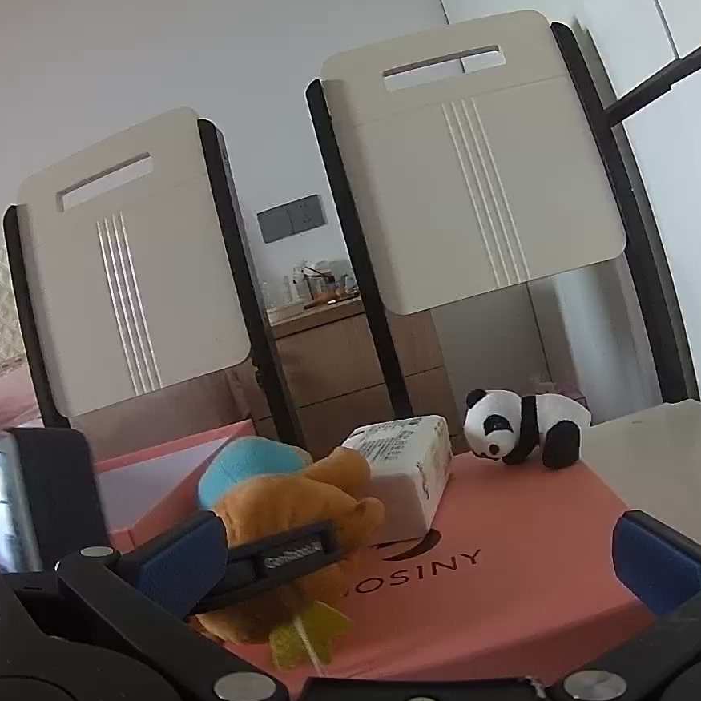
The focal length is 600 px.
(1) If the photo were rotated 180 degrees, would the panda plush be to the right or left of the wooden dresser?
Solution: Left.
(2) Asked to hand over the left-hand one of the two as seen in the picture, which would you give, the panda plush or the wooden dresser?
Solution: The wooden dresser.
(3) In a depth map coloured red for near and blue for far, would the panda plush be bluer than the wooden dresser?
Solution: No.
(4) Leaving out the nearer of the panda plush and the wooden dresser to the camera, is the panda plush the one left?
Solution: No.
